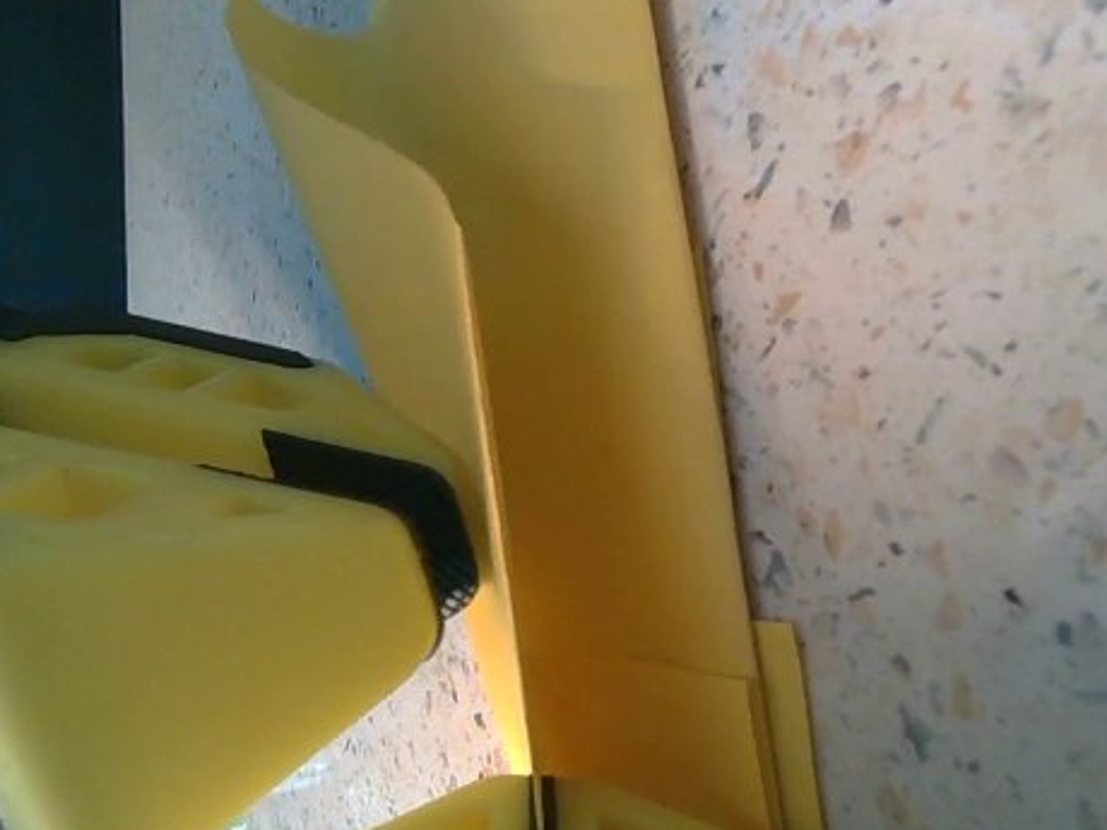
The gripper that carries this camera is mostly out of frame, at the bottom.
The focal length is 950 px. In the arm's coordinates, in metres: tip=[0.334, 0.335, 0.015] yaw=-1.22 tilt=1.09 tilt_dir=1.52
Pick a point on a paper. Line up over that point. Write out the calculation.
Paper: at (581, 374)
Where the gripper would land: (549, 828)
Offset right in the image ≈ -0.005 m, after correcting for the viewing angle (in raw pixels, the point is right of the landing spot)
Offset up in the image ≈ 0.044 m
Image right, in the arm's axes = (cos(yaw), sin(yaw)) = (cos(-1.22), sin(-1.22)) = (0.344, -0.939)
Image up, in the arm's axes = (-sin(yaw), cos(yaw)) = (0.939, 0.344)
Move = offset right · image right + offset up · image up = -0.005 · (0.344, -0.939) + 0.044 · (0.939, 0.344) = (0.040, 0.020) m
New position = tip + move = (0.334, 0.335) + (0.040, 0.020) = (0.374, 0.355) m
Distance to move = √(0.040² + 0.020²) = 0.045 m
Already lined up (within 0.02 m)? 0.045 ≥ 0.02, so no
